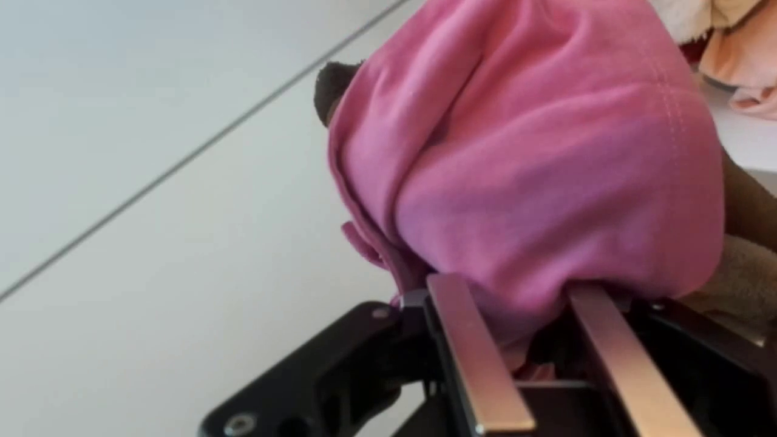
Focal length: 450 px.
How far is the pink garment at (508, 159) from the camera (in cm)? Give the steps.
Actual size ≈ 9.9 cm
Endpoints: (347, 206), (705, 104)
Size in pixels = √((705 − 347)² + (206 − 104)²) = 372 px
Depth = focal length × actual size ÷ size in pixels = 450 × 9.9 ÷ 372 = 12.0 cm
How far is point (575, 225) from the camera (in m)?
0.109
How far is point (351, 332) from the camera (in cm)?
10.7
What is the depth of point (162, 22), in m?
0.730
